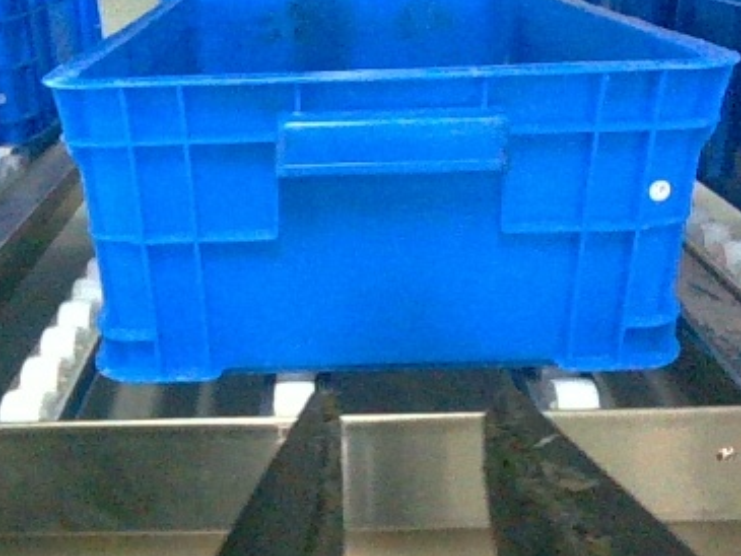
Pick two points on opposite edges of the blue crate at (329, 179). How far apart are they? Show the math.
True span: about 29.1 cm
Edges: (87, 186), (695, 169)
Span in pixels = sqrt((695 - 87)^2 + (186 - 169)^2) = 608 px
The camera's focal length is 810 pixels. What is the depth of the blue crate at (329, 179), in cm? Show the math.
Depth = focal length * true span / span in pixels = 810 * 29.1 / 608 = 38.8 cm
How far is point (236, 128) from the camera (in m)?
0.365
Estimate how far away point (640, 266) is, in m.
0.403
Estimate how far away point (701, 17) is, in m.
0.676
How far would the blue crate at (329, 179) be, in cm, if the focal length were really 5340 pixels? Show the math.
Depth = focal length * true span / span in pixels = 5340 * 29.1 / 608 = 255.6 cm
